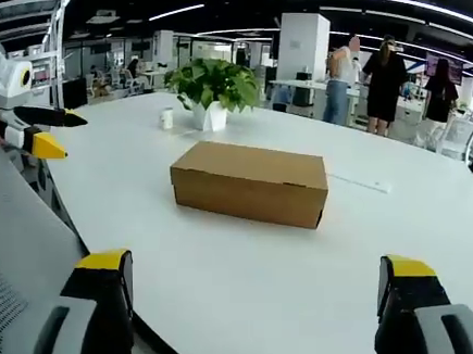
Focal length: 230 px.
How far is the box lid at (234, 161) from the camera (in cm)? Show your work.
True span ≈ 29.2 cm
Endpoints: (186, 154), (325, 174)
Span in the image = √((325 − 186)² + (174 − 154)²) = 140 px
Depth = focal length × true span ÷ span in the image = 230 × 29.2 ÷ 140 = 48.0 cm
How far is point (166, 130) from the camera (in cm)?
91.4
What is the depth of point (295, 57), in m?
5.617
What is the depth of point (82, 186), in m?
0.468
